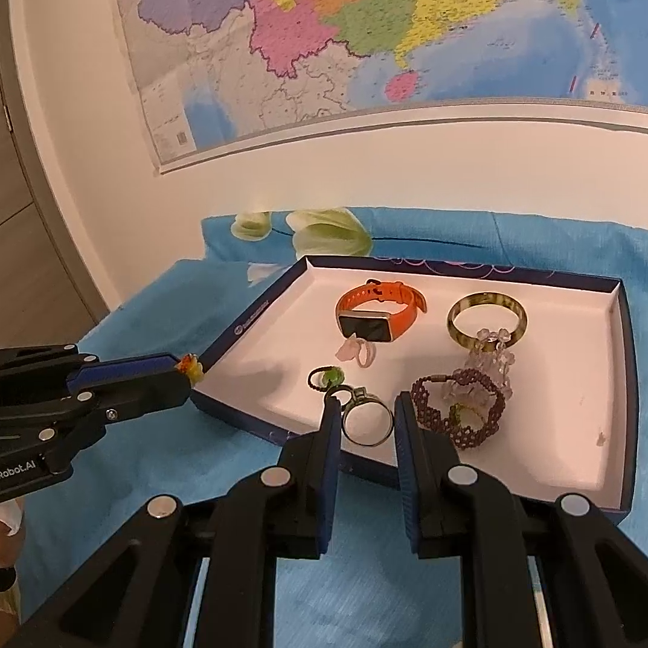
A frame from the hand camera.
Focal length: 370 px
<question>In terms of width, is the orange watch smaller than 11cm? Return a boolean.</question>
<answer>true</answer>
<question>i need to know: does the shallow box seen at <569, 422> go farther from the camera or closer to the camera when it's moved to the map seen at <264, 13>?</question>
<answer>farther</answer>
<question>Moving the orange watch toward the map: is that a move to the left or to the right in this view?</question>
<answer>left</answer>
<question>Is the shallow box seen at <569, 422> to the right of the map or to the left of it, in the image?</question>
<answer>right</answer>
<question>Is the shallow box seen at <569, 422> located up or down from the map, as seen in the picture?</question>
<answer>down</answer>
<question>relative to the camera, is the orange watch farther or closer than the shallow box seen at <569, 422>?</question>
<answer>farther</answer>
